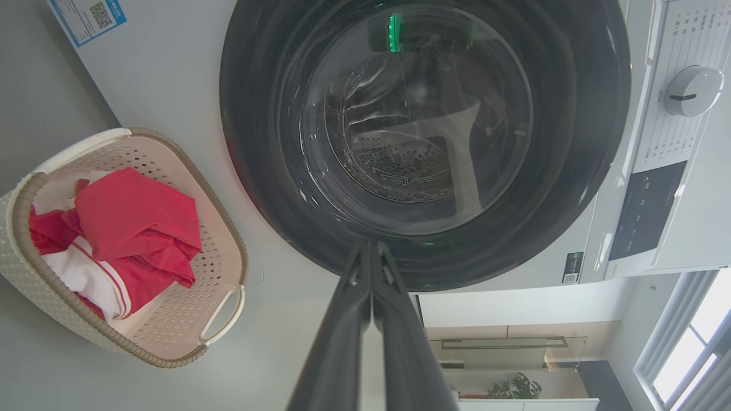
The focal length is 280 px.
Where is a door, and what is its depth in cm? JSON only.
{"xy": [262, 172], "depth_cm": 35.2}
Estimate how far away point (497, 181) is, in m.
0.364
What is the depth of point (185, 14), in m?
0.291
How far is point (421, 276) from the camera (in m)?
0.418
